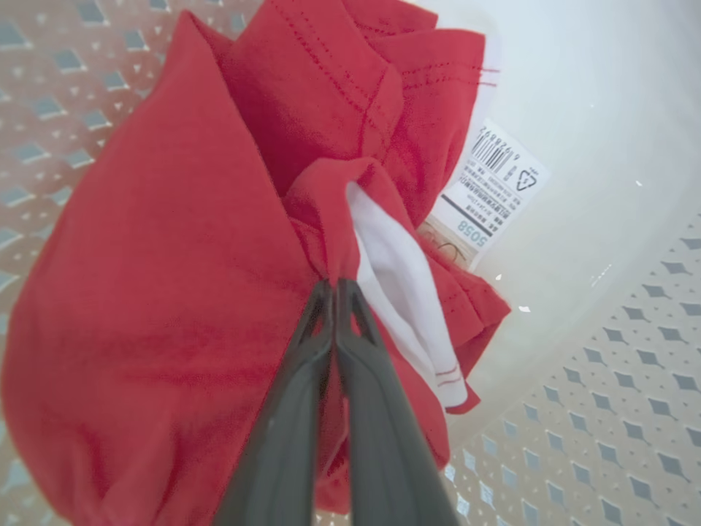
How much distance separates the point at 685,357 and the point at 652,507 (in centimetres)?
4.9

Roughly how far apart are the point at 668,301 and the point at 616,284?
0.070 feet

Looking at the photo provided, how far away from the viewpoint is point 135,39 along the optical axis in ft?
0.389

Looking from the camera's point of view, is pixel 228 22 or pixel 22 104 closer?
pixel 22 104

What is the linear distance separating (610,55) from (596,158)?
0.042 metres

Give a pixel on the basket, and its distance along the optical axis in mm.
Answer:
[667, 328], 126 mm

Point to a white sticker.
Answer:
(493, 192)

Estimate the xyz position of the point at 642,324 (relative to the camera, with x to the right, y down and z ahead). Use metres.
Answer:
(0.111, 0.023, 0.135)

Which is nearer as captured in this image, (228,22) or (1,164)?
(1,164)

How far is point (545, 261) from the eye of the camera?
170mm

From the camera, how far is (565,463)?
125 mm

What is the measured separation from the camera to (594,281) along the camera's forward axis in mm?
158

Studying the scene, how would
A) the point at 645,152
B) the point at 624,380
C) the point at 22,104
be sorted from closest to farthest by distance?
the point at 22,104
the point at 624,380
the point at 645,152

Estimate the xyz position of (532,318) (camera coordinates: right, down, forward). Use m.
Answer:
(0.087, 0.027, 0.170)

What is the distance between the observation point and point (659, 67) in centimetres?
14.5

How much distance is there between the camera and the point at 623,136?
15.7cm

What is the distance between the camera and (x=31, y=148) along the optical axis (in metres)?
0.106

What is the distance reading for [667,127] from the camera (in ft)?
0.484

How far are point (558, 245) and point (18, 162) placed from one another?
21.3cm
